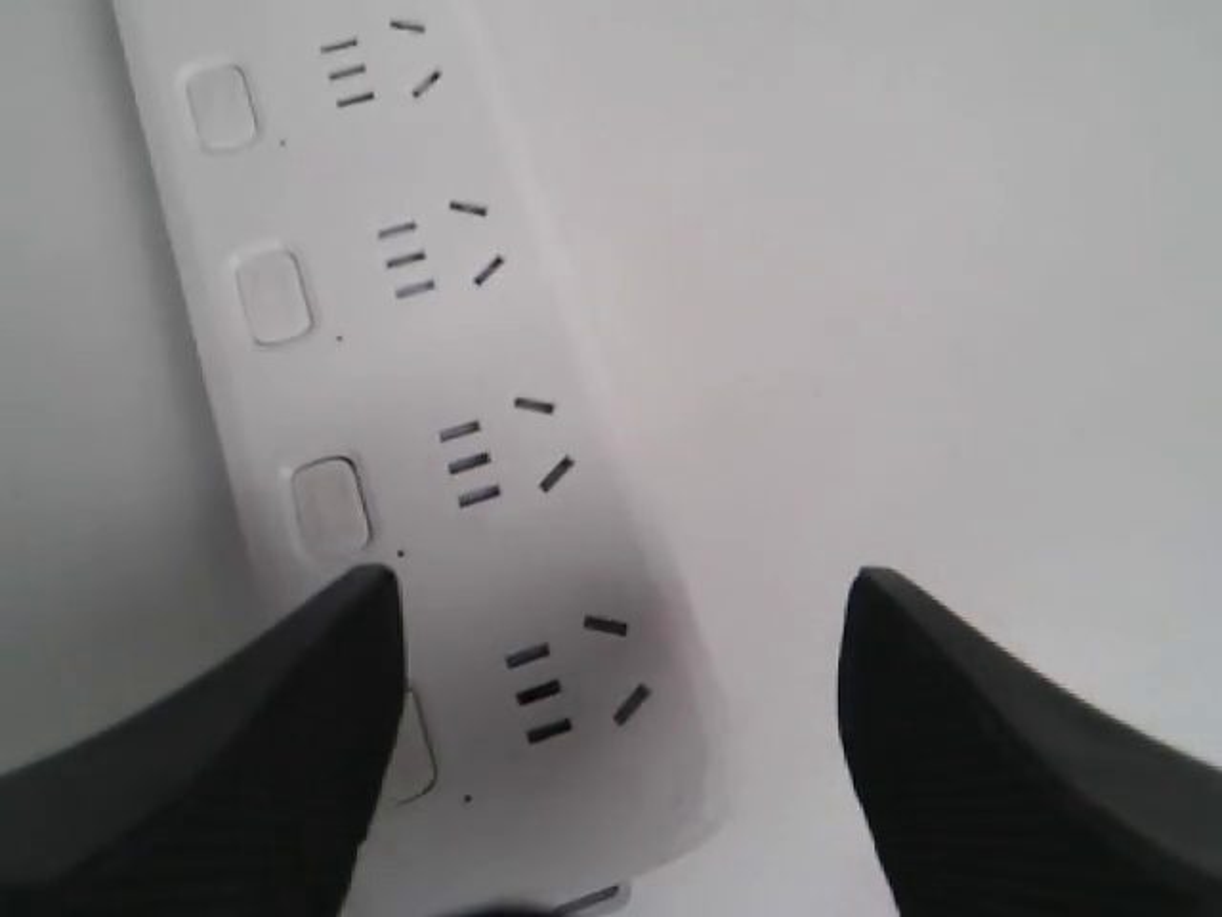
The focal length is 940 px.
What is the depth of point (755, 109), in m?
0.219
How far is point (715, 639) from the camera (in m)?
0.190
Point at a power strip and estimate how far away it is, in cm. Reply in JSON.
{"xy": [413, 425], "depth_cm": 17.1}
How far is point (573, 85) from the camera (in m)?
0.220
